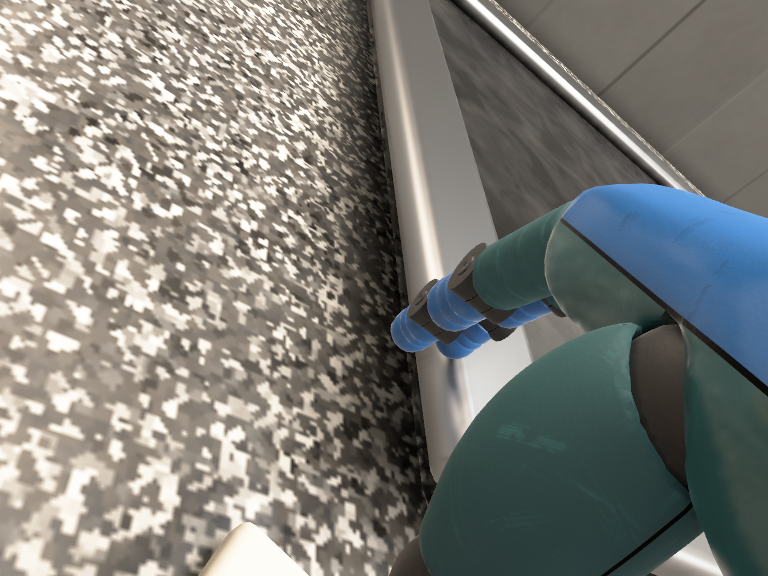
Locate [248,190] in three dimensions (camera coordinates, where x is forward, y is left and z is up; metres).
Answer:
(0.307, 0.062, 0.045)

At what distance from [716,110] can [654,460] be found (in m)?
1.477

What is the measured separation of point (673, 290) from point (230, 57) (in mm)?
340

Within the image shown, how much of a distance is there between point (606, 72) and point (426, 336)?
123.3cm

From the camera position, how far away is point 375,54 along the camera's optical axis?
52.0 cm

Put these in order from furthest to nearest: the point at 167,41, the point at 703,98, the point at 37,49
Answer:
the point at 703,98, the point at 167,41, the point at 37,49

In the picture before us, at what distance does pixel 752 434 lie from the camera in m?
0.063

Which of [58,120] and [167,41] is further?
[167,41]

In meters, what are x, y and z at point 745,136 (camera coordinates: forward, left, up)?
(1.400, -0.757, 0.317)

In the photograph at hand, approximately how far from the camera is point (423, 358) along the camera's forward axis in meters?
0.234

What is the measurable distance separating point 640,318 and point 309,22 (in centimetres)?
45.7

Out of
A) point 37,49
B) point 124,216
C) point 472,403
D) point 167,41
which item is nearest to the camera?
point 472,403

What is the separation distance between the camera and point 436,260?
10.49 inches

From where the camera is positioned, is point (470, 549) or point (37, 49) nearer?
point (470, 549)

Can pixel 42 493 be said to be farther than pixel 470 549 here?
Yes

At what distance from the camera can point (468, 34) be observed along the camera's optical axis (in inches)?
26.39

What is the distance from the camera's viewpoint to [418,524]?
0.815 feet

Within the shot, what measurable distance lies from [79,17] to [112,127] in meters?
0.071

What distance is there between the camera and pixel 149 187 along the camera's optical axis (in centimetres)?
26.3

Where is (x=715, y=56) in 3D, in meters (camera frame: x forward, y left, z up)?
(1.272, -0.631, 0.440)

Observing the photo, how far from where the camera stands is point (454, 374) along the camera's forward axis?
0.224 meters

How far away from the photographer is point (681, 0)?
3.918 feet

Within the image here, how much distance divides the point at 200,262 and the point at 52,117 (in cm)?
7.6
